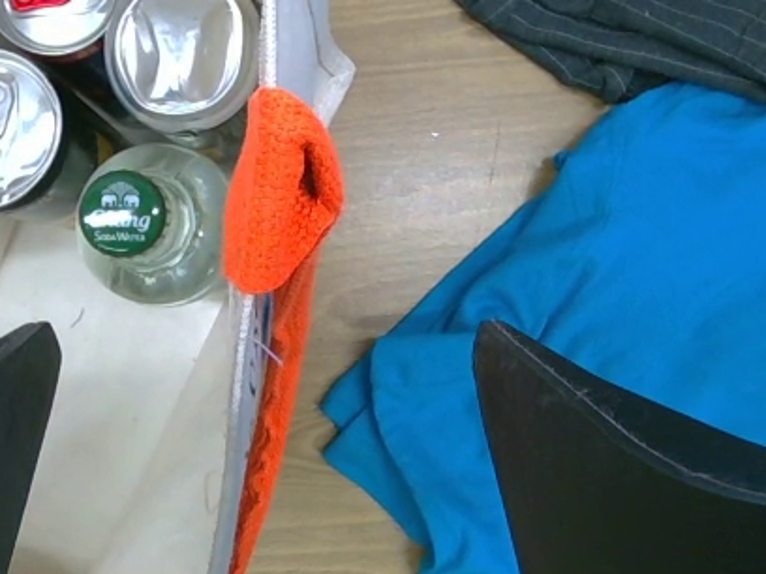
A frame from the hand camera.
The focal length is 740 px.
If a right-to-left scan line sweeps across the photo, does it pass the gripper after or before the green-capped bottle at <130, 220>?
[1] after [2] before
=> [2] before
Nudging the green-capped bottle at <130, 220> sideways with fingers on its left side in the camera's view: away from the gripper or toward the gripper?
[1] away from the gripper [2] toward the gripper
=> [2] toward the gripper
